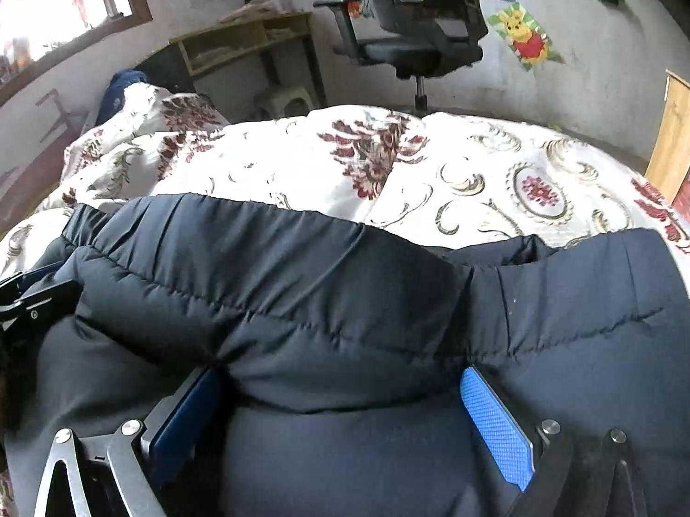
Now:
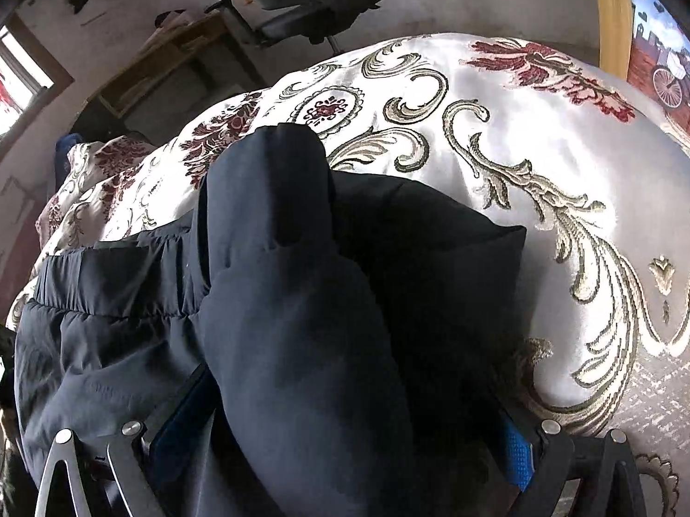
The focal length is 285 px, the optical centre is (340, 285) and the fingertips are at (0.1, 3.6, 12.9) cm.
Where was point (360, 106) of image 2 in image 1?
[570, 203]
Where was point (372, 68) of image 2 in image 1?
[557, 161]
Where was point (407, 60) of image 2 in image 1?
[588, 171]
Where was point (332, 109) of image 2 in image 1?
[546, 193]
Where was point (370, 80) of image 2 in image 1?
[562, 176]
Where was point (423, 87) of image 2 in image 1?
[614, 211]
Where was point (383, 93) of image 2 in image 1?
[582, 199]
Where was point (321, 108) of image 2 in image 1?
[535, 187]
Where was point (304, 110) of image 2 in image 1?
[520, 180]
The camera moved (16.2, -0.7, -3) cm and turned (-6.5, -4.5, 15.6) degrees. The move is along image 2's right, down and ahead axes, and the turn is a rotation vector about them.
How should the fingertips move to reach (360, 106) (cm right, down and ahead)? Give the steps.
In image 1: (570, 203)
Lens distortion: too large to triangulate
Depth by eye ≈ 17.6 cm
Right of the camera ≈ 1.4 cm
Down from the camera ≈ -12.9 cm
Offset = (right, down, depth) - fingertips = (1.4, -12.9, 17.6) - (0.1, 3.6, 12.9) = (1.3, -16.5, 4.7) cm
Between the fingers? no
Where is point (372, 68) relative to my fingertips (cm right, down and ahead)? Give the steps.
In image 1: (557, 161)
Lens distortion: too large to triangulate
Depth by eye ≈ 20.0 cm
Right of the camera ≈ 2.8 cm
Down from the camera ≈ -19.5 cm
Offset = (right, down, depth) - fingertips = (2.8, -19.5, 20.0) - (0.1, 3.6, 12.9) = (2.7, -23.1, 7.1) cm
Between the fingers? no
